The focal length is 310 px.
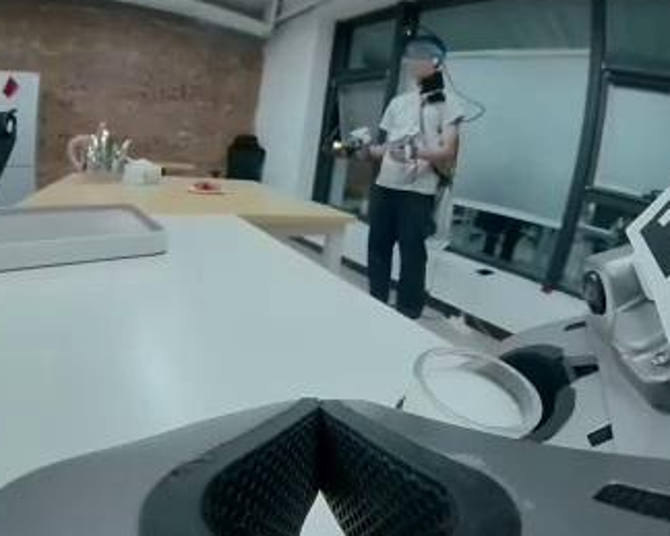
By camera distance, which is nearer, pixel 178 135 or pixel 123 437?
pixel 123 437

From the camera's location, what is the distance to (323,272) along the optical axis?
0.468 metres

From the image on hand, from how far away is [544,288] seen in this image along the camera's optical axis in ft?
6.281

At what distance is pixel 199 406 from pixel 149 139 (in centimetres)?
387.3

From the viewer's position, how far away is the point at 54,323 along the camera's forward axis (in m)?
0.214

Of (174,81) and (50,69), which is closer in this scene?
(50,69)

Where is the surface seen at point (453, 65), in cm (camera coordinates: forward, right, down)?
(222.7, 100.6, -165.7)

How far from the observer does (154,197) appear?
2.825ft

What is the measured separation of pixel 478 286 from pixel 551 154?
105.9 cm

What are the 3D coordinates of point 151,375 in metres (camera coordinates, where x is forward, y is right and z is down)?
(0.199, -0.129, 0.079)

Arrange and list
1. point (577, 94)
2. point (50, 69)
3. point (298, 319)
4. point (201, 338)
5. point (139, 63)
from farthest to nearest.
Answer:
point (139, 63) > point (50, 69) > point (577, 94) > point (298, 319) > point (201, 338)

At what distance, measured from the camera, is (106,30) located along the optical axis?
230.2cm

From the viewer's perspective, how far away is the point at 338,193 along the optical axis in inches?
142.75

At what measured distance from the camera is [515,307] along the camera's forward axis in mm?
2013

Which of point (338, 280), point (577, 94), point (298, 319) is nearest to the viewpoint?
point (298, 319)

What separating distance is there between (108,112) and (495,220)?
3.914 meters

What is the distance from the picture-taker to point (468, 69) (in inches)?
84.75

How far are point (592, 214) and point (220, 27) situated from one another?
4.274 meters

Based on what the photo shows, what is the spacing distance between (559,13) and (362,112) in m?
2.046

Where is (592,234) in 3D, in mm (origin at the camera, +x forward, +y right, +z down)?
(1730, 1672, -189)

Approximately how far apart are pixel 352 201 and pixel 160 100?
253.7cm

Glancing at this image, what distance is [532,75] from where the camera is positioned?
1818mm

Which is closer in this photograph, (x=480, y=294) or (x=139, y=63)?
(x=480, y=294)
